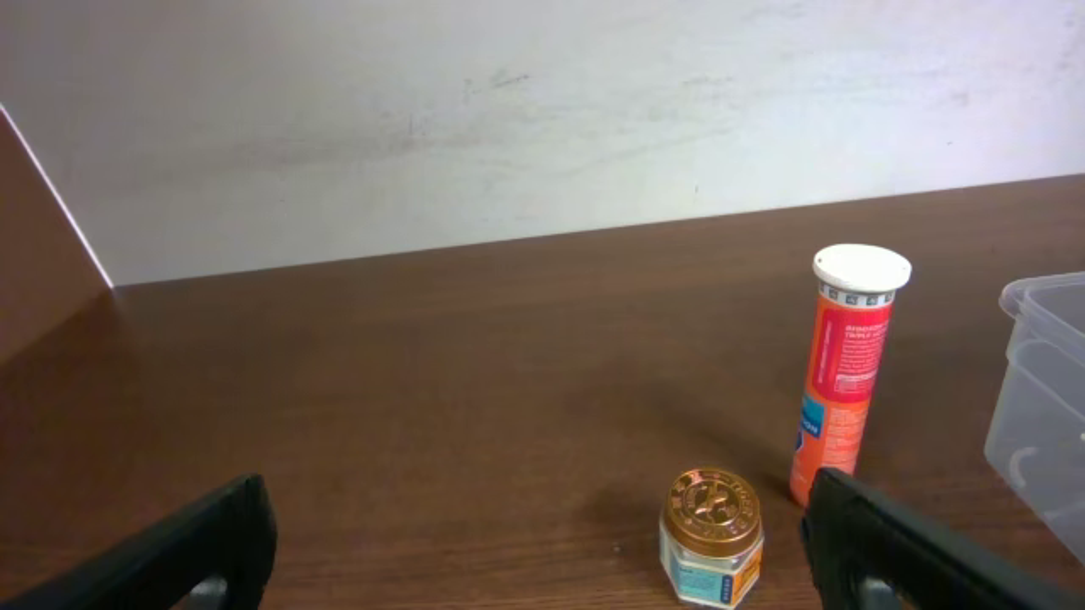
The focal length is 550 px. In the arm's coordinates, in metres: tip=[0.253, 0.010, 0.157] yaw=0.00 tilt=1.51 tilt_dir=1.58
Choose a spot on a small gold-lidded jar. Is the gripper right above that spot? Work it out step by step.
Small gold-lidded jar: at (712, 541)
Spot straight below the gripper: below the picture
Offset right in the picture ≈ 0.052 m
Offset up in the picture ≈ 0.075 m
Picture right, in the arm's axes = (cos(yaw), sin(yaw)) = (cos(0.00), sin(0.00)) = (1.000, 0.000)
Picture up, in the arm's axes = (-sin(yaw), cos(yaw)) = (0.000, 1.000)
Move = offset right · picture right + offset up · picture up = 0.052 · (1.000, 0.000) + 0.075 · (0.000, 1.000) = (0.052, 0.075) m
Target = tip + move = (0.253, 0.010) + (0.052, 0.075) = (0.305, 0.085) m
Distance to move = √(0.052² + 0.075²) = 0.091 m
Lined up (within 0.02 m)? 0.091 ≥ 0.02, so no
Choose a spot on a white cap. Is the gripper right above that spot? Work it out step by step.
White cap: at (862, 268)
Spot straight below the gripper: below the picture
Offset right in the picture ≈ 0.124 m
Offset up in the picture ≈ 0.132 m
Picture right, in the arm's axes = (cos(yaw), sin(yaw)) = (cos(0.00), sin(0.00)) = (1.000, 0.000)
Picture up, in the arm's axes = (-sin(yaw), cos(yaw)) = (0.000, 1.000)
Move = offset right · picture right + offset up · picture up = 0.124 · (1.000, 0.000) + 0.132 · (0.000, 1.000) = (0.124, 0.132) m
Target = tip + move = (0.253, 0.010) + (0.124, 0.132) = (0.377, 0.142) m
Distance to move = √(0.124² + 0.132²) = 0.181 m
Lined up (within 0.02 m)? 0.181 ≥ 0.02, so no
